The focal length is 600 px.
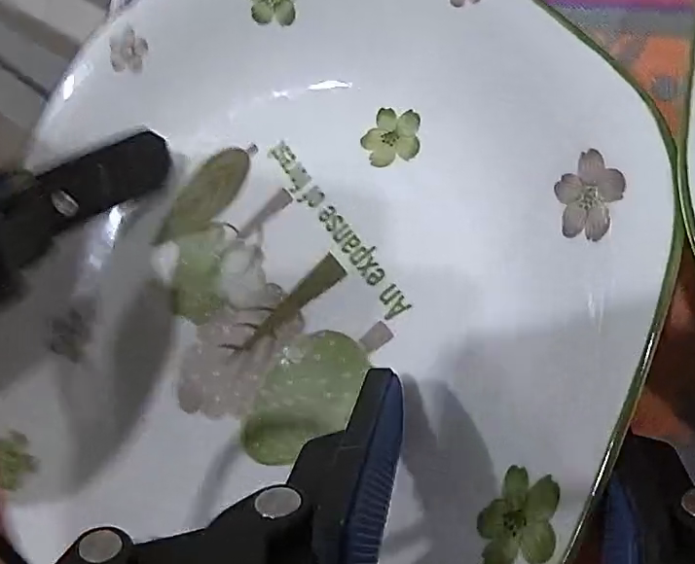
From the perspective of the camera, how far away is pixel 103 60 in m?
0.163

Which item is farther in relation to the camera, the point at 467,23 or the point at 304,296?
the point at 304,296

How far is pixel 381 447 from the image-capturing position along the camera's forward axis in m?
0.098

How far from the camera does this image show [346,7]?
0.138 metres

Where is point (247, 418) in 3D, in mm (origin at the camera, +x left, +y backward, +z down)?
(25, -143, 33)

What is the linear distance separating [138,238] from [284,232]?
4.9 centimetres

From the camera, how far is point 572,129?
0.329ft

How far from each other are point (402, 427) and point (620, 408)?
0.149ft

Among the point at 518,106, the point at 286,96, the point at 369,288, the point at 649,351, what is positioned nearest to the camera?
the point at 649,351

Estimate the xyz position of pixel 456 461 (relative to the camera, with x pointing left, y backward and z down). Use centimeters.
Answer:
(-2.0, -11.1, 3.5)

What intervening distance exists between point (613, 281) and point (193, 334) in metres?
0.106

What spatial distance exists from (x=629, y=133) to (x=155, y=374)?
127mm

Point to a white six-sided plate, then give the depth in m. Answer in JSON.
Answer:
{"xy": [470, 92], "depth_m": 0.121}

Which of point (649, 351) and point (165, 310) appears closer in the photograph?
point (649, 351)

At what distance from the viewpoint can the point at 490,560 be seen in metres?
0.094

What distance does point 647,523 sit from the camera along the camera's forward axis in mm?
68

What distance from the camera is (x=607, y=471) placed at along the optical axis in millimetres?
82

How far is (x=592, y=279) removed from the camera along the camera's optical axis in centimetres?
9.7
